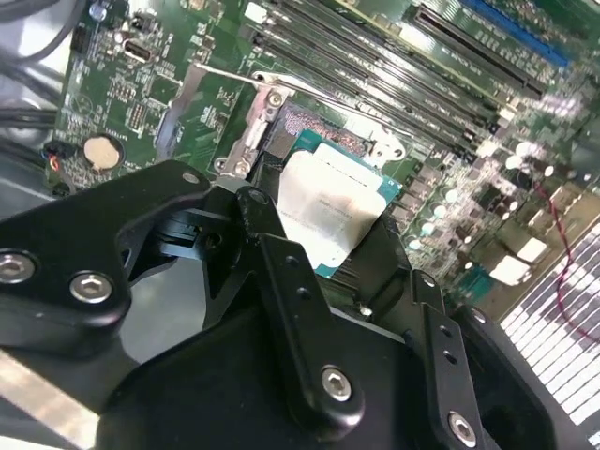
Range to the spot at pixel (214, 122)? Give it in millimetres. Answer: about 220 mm
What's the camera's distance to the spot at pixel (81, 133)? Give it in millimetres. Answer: about 219 mm
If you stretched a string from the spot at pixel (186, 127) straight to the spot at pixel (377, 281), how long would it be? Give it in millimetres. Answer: about 150 mm
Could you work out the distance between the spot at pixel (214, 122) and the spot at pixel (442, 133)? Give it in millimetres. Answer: about 138 mm
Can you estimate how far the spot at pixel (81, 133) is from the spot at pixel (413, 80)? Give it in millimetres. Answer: about 198 mm
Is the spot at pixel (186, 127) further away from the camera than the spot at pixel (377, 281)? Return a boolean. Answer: true
